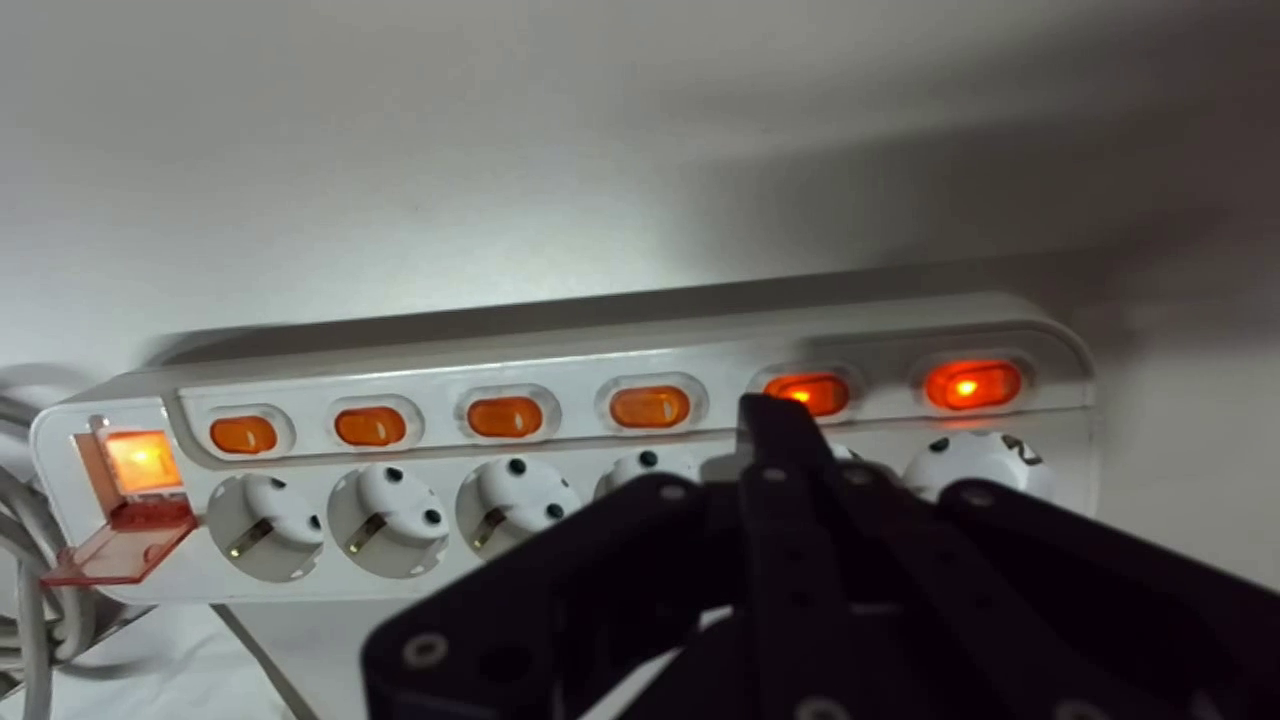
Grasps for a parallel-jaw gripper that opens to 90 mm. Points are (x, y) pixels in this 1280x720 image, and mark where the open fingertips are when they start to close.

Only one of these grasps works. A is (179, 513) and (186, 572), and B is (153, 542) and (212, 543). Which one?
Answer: A

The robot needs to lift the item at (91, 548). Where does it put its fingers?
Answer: [[124, 502], [148, 583]]

